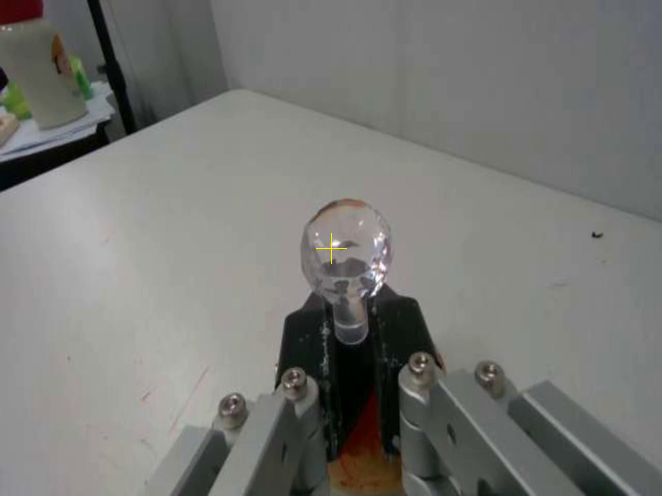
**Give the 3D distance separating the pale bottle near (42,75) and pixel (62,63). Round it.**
Roughly 4 cm

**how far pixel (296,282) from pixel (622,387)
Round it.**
Roughly 16 cm

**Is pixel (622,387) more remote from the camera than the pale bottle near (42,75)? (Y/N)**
N

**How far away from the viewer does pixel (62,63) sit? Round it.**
Roughly 61 cm

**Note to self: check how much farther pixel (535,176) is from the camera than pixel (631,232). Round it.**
Roughly 5 cm

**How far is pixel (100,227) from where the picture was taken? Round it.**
Roughly 29 cm

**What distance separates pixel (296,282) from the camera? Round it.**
Roughly 21 cm

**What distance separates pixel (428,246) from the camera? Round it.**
Roughly 21 cm

